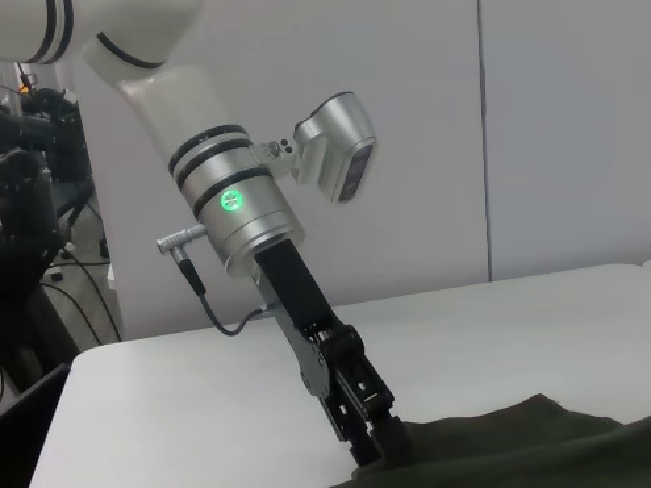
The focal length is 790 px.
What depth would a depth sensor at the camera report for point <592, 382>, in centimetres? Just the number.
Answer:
59.8
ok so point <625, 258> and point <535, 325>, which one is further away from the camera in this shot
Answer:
point <625, 258>
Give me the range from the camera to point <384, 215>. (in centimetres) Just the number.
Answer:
85.5
